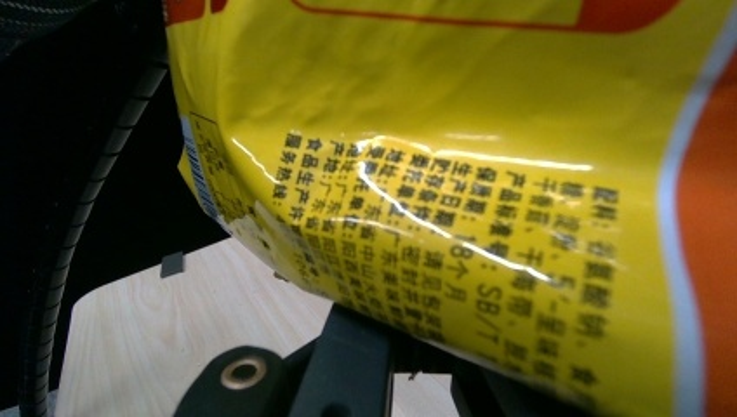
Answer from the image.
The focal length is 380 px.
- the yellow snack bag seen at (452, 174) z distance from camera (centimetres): 5.9
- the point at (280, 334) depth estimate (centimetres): 26.9
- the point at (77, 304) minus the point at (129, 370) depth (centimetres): 9.2
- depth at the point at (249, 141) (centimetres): 7.0
